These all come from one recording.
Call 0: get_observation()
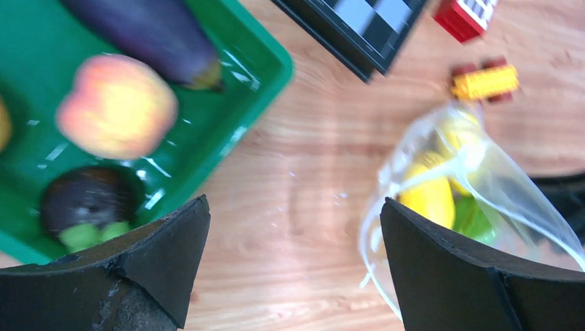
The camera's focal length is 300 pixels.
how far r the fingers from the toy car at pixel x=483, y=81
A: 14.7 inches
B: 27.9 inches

A

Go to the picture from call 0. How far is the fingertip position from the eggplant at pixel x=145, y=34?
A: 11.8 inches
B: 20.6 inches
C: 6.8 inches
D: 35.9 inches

C

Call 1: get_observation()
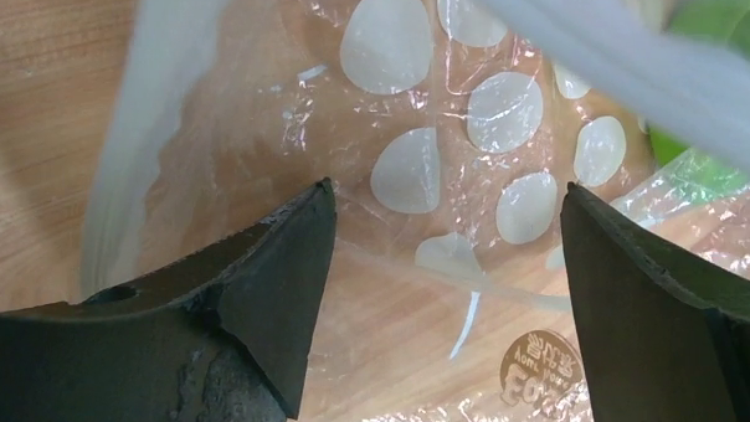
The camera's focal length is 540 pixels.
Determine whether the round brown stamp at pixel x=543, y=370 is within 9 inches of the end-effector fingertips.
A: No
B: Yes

B

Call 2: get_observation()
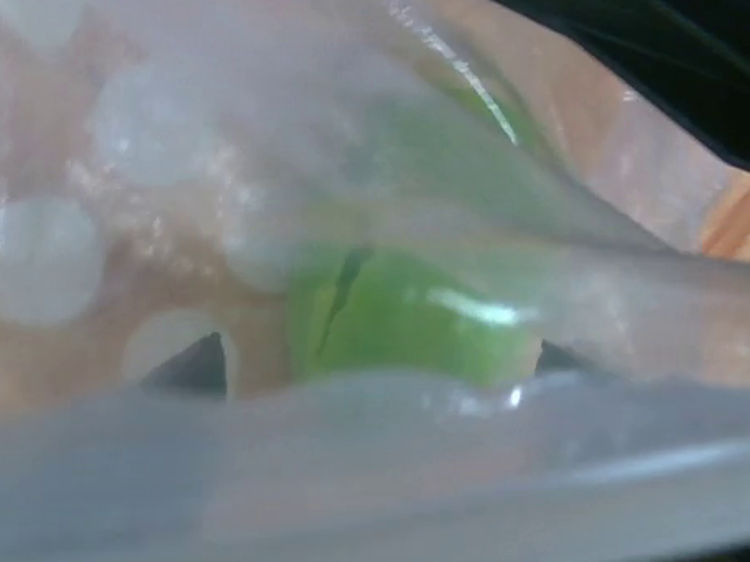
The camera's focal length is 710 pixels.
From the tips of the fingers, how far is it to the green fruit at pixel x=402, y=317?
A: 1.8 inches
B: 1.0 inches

A

